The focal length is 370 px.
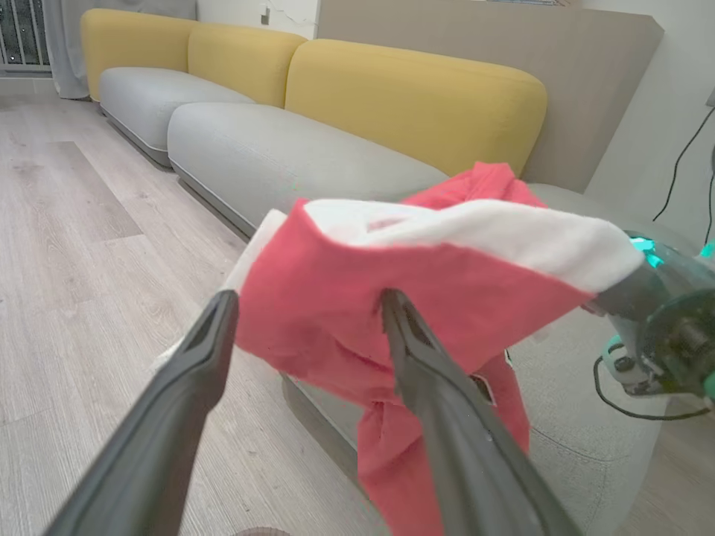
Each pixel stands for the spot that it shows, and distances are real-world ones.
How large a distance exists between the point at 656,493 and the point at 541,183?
2.977 ft

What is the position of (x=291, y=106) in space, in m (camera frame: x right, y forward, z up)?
(-0.337, 1.792, 0.824)

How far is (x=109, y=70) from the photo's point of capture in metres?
2.009

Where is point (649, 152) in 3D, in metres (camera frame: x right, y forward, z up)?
(0.956, 1.243, 0.379)

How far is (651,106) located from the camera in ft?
3.950

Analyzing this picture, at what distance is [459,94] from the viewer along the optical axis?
119.0 centimetres

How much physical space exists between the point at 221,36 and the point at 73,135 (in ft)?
3.445

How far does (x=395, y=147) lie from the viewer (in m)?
1.396

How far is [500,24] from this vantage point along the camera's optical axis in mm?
1280

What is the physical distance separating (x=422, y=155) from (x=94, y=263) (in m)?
1.133

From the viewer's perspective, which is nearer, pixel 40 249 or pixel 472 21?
pixel 40 249

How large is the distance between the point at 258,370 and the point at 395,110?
1.066 metres

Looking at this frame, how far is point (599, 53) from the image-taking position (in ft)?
3.627

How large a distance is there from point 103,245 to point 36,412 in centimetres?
61.7

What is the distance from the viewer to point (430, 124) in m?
1.278

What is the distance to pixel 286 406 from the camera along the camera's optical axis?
2.440 feet

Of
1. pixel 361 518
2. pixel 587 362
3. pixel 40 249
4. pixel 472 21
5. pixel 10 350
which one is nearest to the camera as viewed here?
pixel 587 362

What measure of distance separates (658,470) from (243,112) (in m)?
1.638

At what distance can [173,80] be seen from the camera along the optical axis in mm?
1803

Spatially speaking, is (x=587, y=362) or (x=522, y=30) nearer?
(x=587, y=362)

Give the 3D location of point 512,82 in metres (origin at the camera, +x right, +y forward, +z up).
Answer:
(0.464, 1.115, 0.563)

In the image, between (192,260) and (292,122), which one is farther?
(292,122)

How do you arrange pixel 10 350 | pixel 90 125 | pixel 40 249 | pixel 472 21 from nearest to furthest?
pixel 10 350 → pixel 40 249 → pixel 472 21 → pixel 90 125
